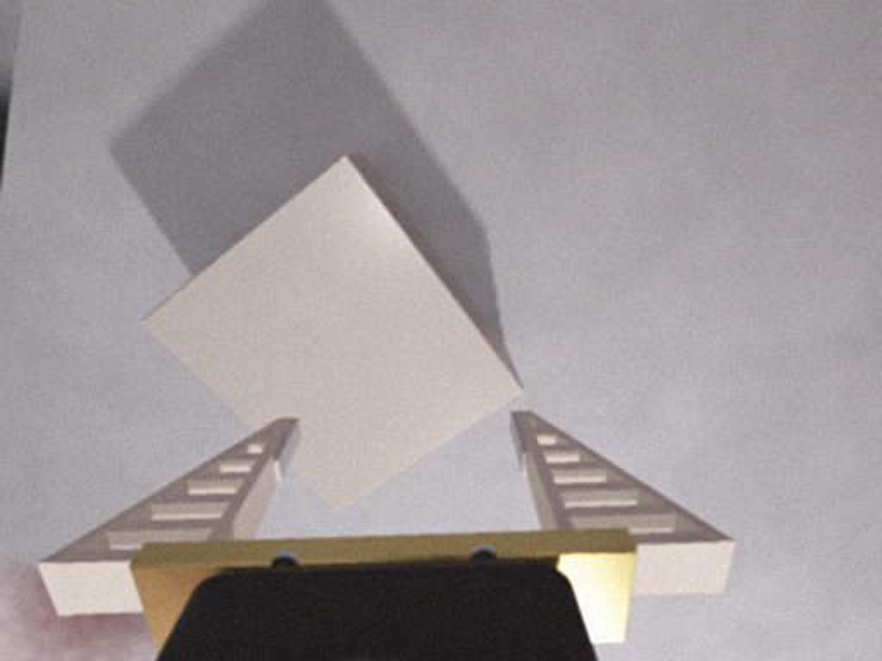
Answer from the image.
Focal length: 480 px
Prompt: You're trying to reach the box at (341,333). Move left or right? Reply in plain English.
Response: Left, judging by the image.

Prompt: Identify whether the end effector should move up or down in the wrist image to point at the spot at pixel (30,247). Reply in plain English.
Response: Nudge it up.

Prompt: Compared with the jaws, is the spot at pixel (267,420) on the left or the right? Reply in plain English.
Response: Left, that's it.

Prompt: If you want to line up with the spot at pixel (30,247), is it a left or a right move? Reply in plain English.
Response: Left!

